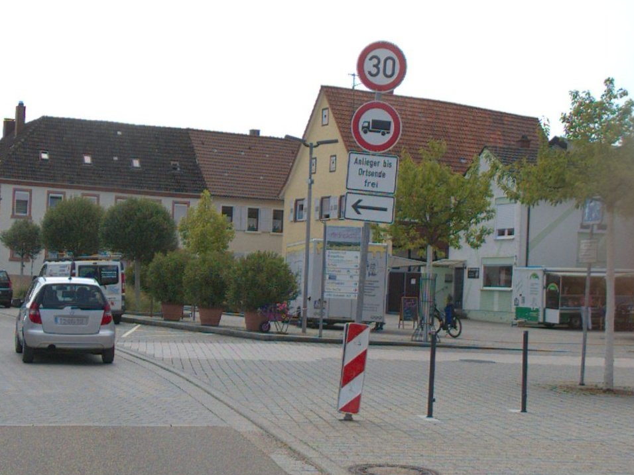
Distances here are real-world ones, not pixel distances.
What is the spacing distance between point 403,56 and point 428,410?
13.8 feet

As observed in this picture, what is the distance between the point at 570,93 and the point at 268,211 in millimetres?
58348

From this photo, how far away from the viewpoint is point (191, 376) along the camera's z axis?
17377mm

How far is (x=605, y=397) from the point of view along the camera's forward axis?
16454 mm

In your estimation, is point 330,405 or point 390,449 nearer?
point 390,449

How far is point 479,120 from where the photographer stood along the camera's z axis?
2778 inches

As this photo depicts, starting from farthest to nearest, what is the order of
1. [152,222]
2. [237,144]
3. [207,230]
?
[237,144], [207,230], [152,222]

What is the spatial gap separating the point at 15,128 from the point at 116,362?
58.0 metres

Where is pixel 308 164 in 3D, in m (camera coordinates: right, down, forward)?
(-0.55, -4.26, 66.04)

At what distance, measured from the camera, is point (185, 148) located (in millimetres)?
75568

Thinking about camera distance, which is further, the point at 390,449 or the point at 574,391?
the point at 574,391

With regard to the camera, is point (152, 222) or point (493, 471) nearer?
point (493, 471)

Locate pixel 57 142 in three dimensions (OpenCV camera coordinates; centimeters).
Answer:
(-1762, -618, 7162)

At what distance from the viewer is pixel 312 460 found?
9.28 meters

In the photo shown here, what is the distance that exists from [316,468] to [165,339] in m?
18.5

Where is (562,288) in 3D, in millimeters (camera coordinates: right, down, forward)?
(10979, 2212, 49701)

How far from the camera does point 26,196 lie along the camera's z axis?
68246 mm

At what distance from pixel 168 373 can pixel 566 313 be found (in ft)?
104

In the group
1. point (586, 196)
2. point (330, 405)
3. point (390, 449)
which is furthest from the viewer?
point (586, 196)

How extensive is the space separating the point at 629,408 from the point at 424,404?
2711 millimetres

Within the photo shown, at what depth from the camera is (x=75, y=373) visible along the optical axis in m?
17.8

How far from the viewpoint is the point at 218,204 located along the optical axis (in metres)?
73.6

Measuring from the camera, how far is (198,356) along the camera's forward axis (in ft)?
72.5
